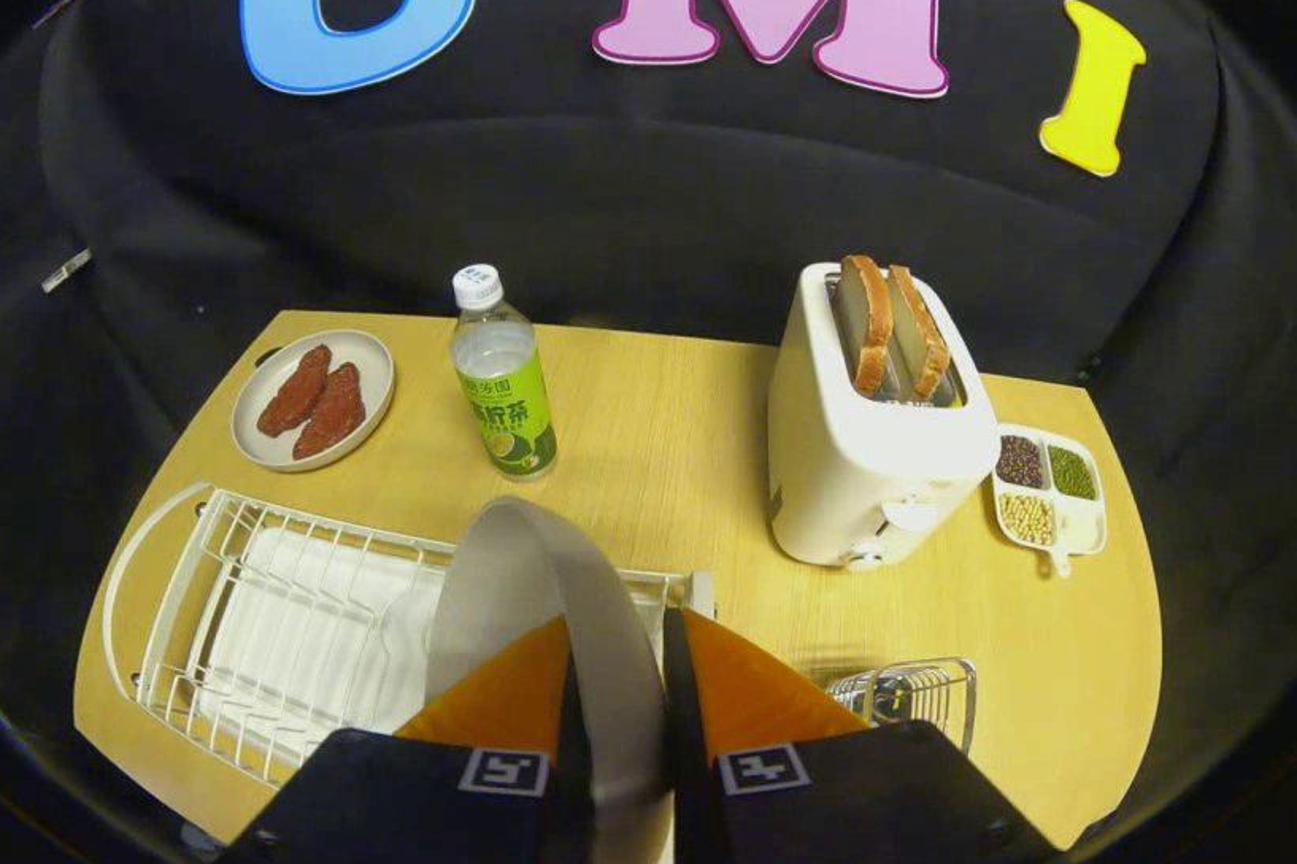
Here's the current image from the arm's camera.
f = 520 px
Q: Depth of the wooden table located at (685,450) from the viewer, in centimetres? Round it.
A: 45 cm
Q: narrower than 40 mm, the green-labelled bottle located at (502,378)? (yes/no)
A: No
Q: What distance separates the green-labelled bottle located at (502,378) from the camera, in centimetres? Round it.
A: 32 cm
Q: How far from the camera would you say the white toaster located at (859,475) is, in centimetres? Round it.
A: 27 cm
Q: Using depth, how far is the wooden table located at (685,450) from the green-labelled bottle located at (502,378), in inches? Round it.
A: 8 in
